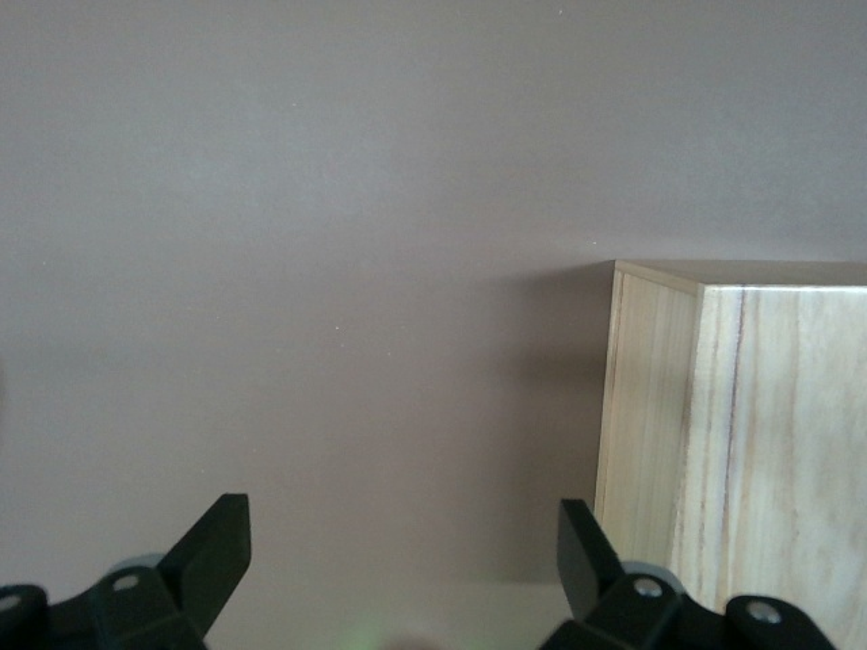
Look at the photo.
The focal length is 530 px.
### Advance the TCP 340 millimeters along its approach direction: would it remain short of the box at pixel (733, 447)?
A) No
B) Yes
A) No

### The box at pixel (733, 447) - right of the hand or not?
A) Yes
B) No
A) Yes

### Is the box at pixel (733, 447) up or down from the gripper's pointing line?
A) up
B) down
B) down

